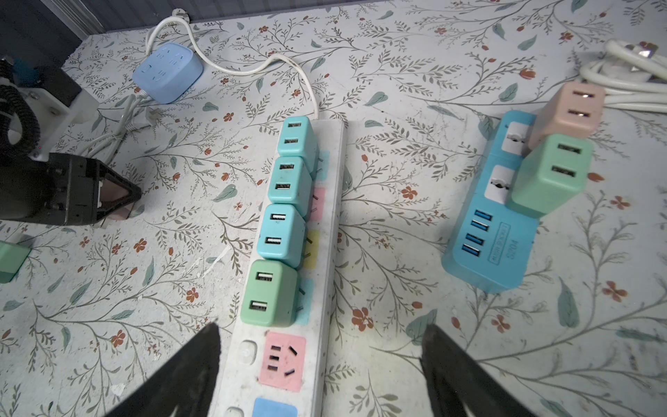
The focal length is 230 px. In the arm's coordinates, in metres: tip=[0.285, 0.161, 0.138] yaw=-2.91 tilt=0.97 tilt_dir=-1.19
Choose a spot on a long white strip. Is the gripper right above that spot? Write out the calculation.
Long white strip: pixel (325, 260)
Spot straight below the gripper: (348, 335)
Error right in the picture ≈ -0.015 m
Error up in the picture ≈ 0.055 m
Picture right, in the arm's axes = (cos(yaw), sin(yaw)) = (cos(-2.91), sin(-2.91)) = (-0.973, -0.230)
Picture up, in the arm's axes = (-sin(yaw), cos(yaw)) = (0.230, -0.973)
Move = error right * picture right + error up * picture up = -0.015 * (-0.973, -0.230) + 0.055 * (0.230, -0.973) = (0.027, -0.050) m
Target = tip + move = (0.285, 0.161) + (0.027, -0.050) = (0.312, 0.111) m
Length of the move = sqrt(0.027^2 + (-0.050)^2) = 0.057 m
Lined up (within 0.02 m)? 0.057 >= 0.02, so no
